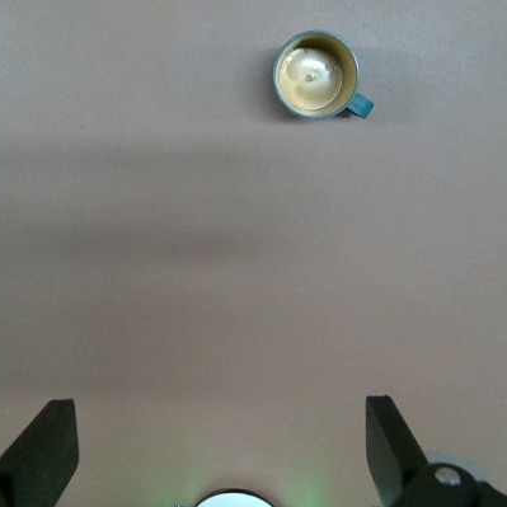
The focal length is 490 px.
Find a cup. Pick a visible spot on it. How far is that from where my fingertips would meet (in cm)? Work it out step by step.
Where the fingertips would meet: pixel (223, 404), depth ≈ 16.4 cm
Cup: pixel (317, 71), depth ≈ 56.1 cm
Ahead = object depth − fingertip depth = 56.1 − 16.4 = 39.7 cm
Right of the fingertips ≈ 8.0 cm
Down from the fingertips ≈ -23.6 cm
Distance = √(ahead² + right² + down²) = √(39.7² + 8.0² + (-23.6)²) = 46.9 cm
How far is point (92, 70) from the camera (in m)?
0.573
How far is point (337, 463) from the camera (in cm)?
69.9
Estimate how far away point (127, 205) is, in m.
0.614
